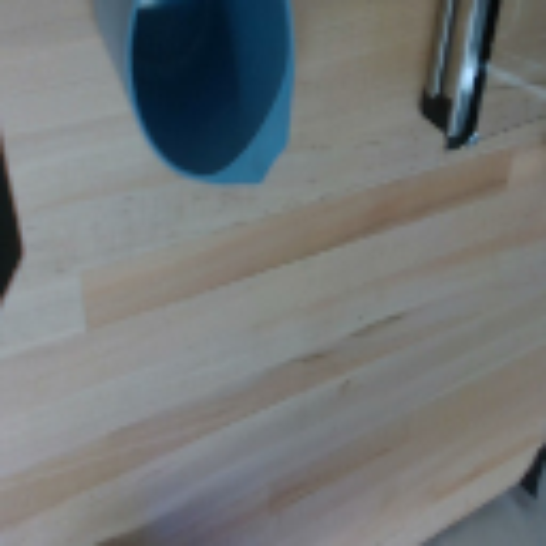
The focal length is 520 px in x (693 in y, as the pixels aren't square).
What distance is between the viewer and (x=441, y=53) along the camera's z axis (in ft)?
1.311

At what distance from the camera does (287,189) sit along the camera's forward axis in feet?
1.319

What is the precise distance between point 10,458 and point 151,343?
113mm

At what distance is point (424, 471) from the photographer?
2.142ft

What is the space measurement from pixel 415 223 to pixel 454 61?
0.399 ft

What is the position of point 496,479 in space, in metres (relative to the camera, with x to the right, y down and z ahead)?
(0.315, 0.220, 0.751)

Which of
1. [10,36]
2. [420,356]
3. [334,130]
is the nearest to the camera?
[10,36]

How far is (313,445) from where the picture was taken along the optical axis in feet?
1.752

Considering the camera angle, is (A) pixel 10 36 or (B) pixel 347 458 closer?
(A) pixel 10 36

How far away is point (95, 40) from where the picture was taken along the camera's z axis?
308 mm

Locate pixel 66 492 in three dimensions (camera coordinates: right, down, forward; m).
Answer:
(-0.160, 0.128, 0.410)

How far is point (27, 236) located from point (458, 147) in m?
0.308

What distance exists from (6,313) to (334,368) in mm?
287

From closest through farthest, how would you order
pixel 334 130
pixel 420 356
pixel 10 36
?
pixel 10 36 → pixel 334 130 → pixel 420 356

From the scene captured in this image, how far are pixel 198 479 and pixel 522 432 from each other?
19.16 inches

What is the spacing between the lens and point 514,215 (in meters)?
0.537

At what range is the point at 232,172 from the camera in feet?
0.895

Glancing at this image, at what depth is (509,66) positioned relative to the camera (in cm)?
44.8

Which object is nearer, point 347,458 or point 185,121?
point 185,121

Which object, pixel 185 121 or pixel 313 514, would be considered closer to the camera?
pixel 185 121

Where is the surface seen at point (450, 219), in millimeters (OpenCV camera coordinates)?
(165, -36, 496)

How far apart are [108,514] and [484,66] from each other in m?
0.394

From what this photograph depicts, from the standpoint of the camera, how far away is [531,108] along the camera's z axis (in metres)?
0.479
